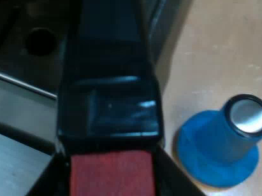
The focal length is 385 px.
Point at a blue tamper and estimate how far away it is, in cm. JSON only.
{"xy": [220, 142], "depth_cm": 21.1}
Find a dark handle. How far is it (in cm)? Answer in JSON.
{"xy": [106, 59], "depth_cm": 10.0}
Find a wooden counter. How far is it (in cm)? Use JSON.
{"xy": [243, 28], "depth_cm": 29.8}
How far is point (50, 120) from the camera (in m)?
0.21
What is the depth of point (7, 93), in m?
0.22
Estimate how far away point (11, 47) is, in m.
0.23
